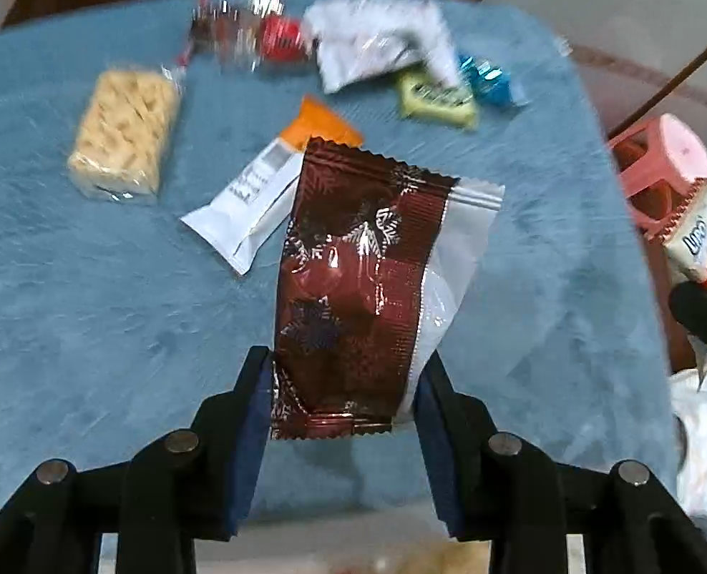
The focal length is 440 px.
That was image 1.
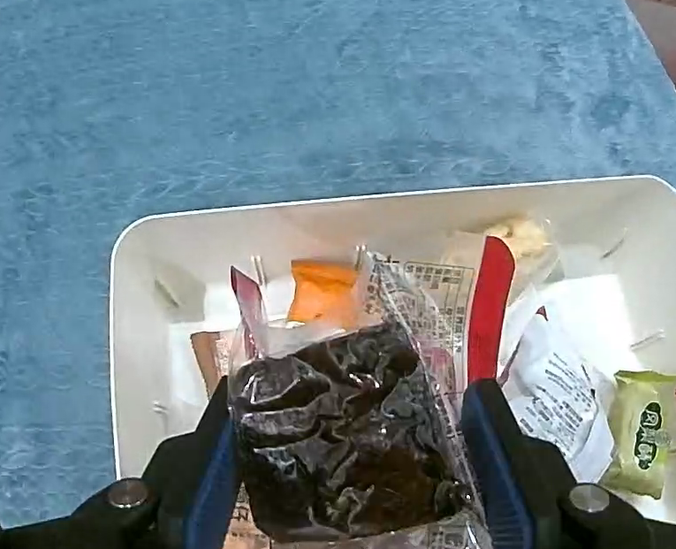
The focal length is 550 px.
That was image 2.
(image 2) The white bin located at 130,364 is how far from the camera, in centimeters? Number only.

25

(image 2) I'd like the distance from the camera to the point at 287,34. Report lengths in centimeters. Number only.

41

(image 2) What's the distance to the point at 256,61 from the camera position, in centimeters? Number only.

40

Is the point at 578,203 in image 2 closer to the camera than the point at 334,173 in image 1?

No

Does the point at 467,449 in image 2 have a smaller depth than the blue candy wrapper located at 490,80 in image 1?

Yes

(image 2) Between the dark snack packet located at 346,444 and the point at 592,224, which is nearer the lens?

dark snack packet located at 346,444

